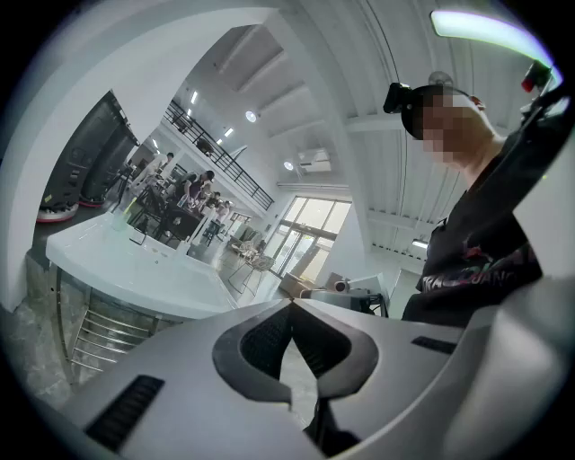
please estimate depth for point [396, 284]
In feet, please. No need to be exact. Leave out the unit.

10

please estimate depth for point [382, 119]
In feet, please. No need to be exact. Leave out the unit.

3

please estimate depth for point [304, 204]
In feet, please. No need to be exact. Leave out the unit.

22

please estimate depth for point [287, 256]
In feet, please. No need to be exact. Leave out the unit.

19

please estimate depth for point [201, 141]
In feet, please. No need to be exact. Leave out the unit.

15

please estimate depth for point [353, 132]
In feet, please. No need to be exact. Leave out the unit.

5

How far is point [201, 141] located from point [353, 132]? In feet, please. No need to be exact. Leave out the unit.

21

